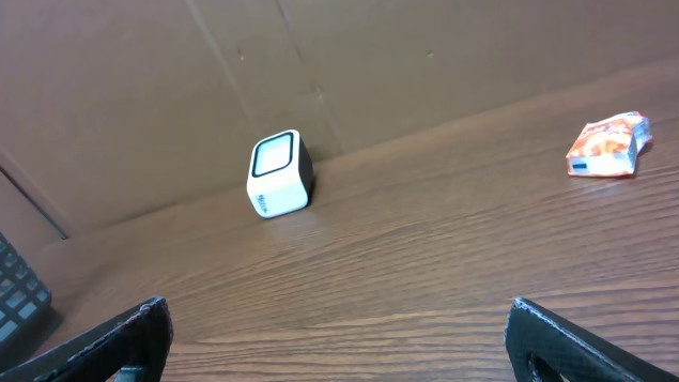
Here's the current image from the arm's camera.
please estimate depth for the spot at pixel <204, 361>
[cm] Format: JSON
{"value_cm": 34.4}

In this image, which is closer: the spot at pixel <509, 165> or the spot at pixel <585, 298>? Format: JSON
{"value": "spot at pixel <585, 298>"}

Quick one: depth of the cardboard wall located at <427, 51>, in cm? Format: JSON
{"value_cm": 53.5}

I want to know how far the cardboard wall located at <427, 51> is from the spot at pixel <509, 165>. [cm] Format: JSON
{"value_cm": 22.9}

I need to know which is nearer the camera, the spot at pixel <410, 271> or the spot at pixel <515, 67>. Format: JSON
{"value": "spot at pixel <410, 271>"}

